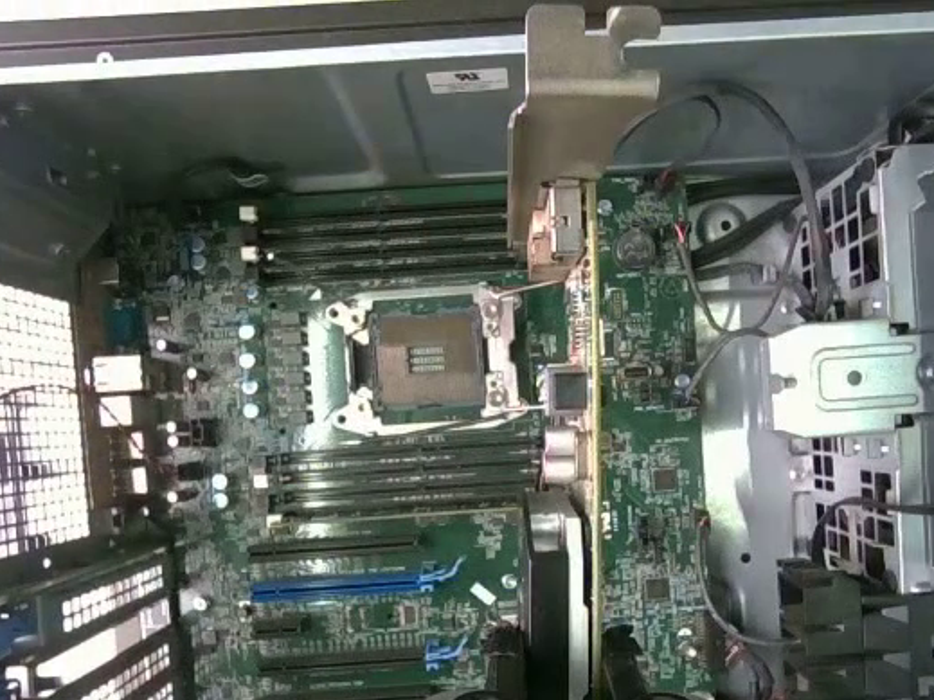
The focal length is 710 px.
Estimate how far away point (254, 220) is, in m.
0.355
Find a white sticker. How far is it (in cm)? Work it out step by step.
Position in the image: (467, 80)
Endpoints: (427, 84), (508, 78)
Size in the image = sqrt((508 - 427)**2 + (84 - 78)**2) = 81 px
True size ~ 3.1 cm
Distance = focal length * true size / size in the image = 710 * 3.1 / 81 = 27.2 cm
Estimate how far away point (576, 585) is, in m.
0.140
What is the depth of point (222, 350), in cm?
37.2
